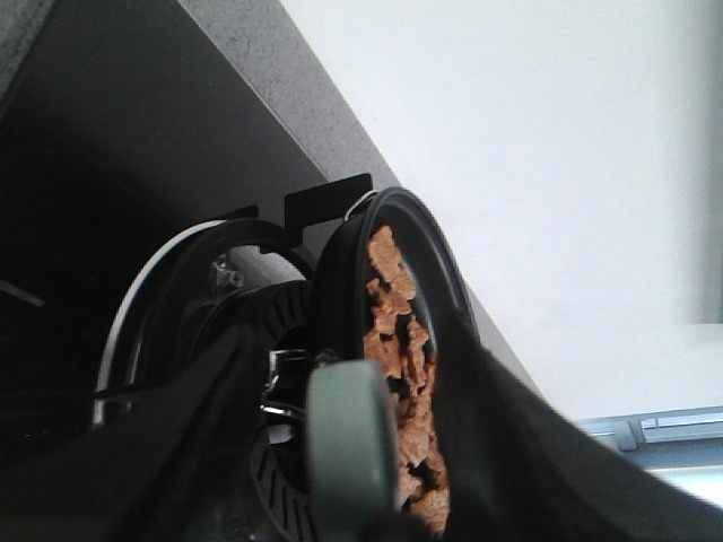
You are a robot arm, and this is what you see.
(1) distance from the meat at 401,373 to point 623,25, in centimetres?
Solution: 29.2 cm.
(2) What is the distance between the camera and the meat at 401,373, in centimetres?
Solution: 24.6 cm.
(3) Need depth of the pan at 339,282 from the camera. Answer in centimetres.
Solution: 19.3 cm.
(4) I want to know how far point 219,263 is from the camera. Answer in centimetres.
Solution: 24.2 cm.
